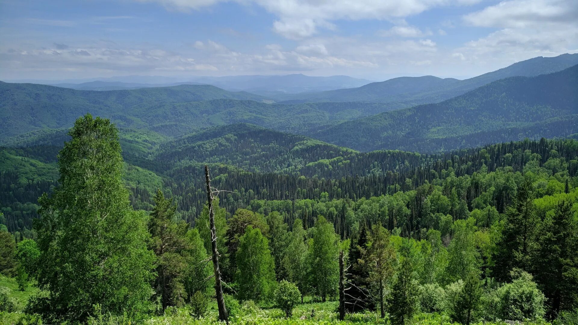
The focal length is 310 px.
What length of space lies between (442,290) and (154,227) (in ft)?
123

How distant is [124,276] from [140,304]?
2524 millimetres

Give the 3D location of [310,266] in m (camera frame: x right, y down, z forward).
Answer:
(3.82, 18.21, 54.75)

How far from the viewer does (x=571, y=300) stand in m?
34.5

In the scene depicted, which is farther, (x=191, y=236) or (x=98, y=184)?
(x=191, y=236)

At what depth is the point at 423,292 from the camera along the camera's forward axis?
4091 cm

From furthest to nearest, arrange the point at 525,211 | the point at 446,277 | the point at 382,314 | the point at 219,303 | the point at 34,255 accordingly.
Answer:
the point at 34,255 → the point at 446,277 → the point at 525,211 → the point at 382,314 → the point at 219,303

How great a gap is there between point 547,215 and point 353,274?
49.7 m

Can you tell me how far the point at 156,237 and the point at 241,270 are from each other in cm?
1517

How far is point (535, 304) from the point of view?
31.3 meters

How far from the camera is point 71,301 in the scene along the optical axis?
18.1m

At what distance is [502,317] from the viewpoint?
106 feet

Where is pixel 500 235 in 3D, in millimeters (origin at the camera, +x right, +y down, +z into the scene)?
(36223, 12504, 53562)

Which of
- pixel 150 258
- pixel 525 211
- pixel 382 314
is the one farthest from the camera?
pixel 525 211

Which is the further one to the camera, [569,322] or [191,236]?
[191,236]

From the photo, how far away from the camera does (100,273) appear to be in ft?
59.9

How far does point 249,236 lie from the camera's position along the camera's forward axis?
45.9 metres

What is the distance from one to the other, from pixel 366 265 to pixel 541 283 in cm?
2224

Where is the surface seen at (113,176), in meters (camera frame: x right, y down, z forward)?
(-11.34, 0.93, 20.27)

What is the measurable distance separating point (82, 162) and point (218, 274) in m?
11.2

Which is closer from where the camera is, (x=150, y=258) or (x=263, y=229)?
(x=150, y=258)

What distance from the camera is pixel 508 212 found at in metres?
45.3

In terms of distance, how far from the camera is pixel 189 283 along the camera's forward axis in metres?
44.8
